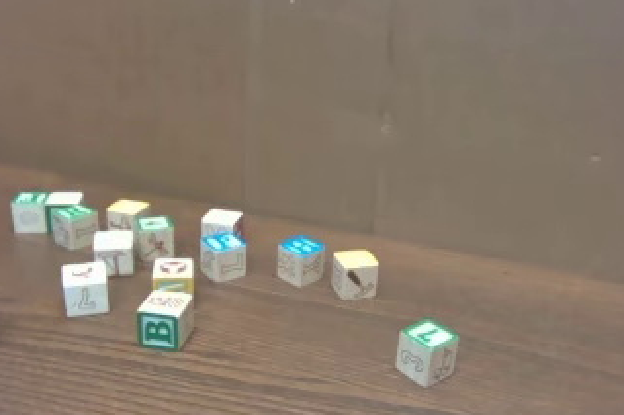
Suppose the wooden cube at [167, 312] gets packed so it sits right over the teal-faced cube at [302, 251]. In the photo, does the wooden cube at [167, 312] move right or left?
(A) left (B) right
B
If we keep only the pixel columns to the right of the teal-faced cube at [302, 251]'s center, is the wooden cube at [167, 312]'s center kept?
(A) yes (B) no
B
